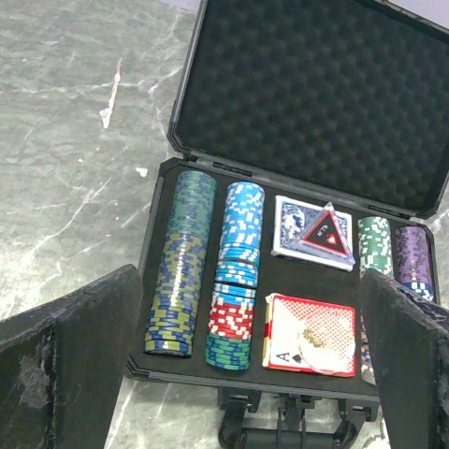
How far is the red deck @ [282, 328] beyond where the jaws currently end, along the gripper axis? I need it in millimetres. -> around 80 mm
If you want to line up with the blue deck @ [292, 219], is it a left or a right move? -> right
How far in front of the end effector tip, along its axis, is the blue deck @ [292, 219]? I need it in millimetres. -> around 191 mm
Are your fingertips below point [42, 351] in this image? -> no
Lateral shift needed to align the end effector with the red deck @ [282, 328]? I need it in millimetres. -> right 19 mm
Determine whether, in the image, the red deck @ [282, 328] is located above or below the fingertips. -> below
